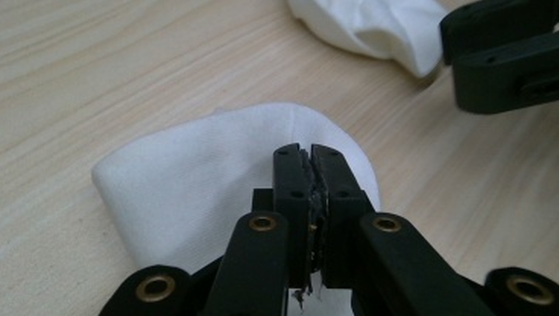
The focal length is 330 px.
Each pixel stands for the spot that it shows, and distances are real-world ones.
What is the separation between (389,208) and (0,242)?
0.141 metres

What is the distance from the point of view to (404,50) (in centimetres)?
16.0

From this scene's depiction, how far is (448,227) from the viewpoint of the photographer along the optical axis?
0.455 ft

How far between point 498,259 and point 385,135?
0.228ft

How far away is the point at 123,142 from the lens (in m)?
0.131

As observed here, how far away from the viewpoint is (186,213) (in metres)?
0.094

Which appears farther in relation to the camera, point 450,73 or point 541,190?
point 450,73

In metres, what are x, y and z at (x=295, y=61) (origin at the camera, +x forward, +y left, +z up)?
(0.170, -0.008, 0.050)

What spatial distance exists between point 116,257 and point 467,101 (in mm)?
136

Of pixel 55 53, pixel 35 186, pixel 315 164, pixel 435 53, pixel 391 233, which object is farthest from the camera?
pixel 435 53

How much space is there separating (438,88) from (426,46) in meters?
0.024

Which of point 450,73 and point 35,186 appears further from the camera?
point 450,73

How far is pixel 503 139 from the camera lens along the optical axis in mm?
169

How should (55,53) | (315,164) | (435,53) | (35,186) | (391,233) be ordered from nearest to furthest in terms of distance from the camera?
(391,233) → (315,164) → (35,186) → (55,53) → (435,53)

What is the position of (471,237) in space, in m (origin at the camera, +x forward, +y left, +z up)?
(0.138, -0.081, -0.034)

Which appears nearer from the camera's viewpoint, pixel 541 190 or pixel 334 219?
pixel 334 219

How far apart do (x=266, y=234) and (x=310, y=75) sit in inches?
4.66

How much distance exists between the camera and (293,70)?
166 mm

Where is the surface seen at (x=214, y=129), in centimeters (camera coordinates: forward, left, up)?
(10.0, 2.0, 0.8)

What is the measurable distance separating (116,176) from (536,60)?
135 mm

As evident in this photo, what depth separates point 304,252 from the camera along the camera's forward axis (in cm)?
7.5

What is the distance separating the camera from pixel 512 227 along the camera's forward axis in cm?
14.4

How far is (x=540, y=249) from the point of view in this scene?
14.1cm
